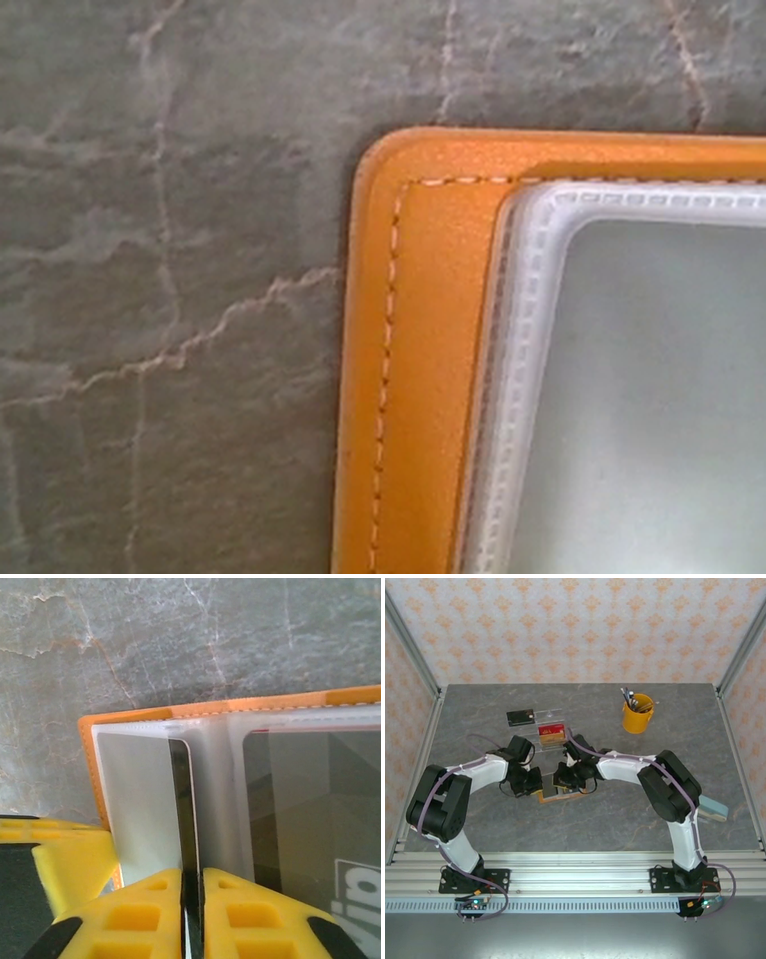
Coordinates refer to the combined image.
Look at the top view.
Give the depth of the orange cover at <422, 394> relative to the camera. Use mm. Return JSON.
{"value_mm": 80}

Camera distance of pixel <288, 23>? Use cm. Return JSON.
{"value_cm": 6.8}

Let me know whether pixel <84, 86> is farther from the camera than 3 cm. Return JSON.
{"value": true}

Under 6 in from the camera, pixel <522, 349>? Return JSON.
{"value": true}

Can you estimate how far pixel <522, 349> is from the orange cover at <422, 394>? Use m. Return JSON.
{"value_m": 0.010}

